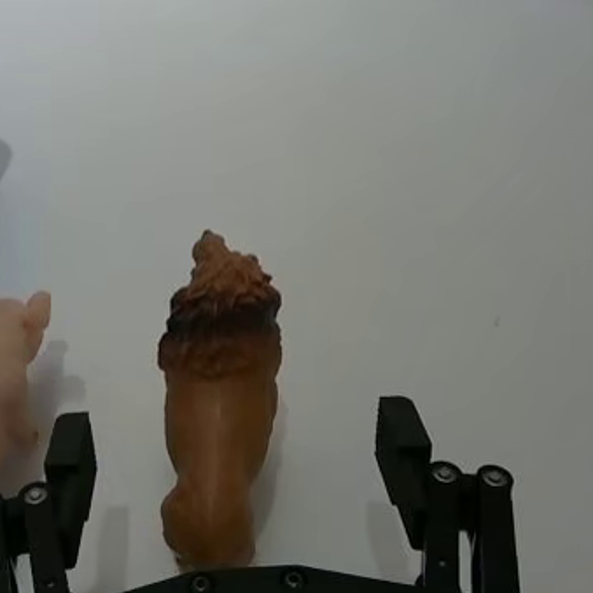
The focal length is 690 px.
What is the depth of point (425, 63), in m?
0.368
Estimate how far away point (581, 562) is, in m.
0.201
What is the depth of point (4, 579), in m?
0.130
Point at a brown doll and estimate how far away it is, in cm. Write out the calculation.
Pixel: (221, 343)
Edges: (167, 399), (277, 399)
Size in pixels = 277 - 167 = 110 px
Real size ≈ 3.0 cm
Depth = focal length · real size / size in pixels = 690 · 3.0 / 110 = 18.8 cm
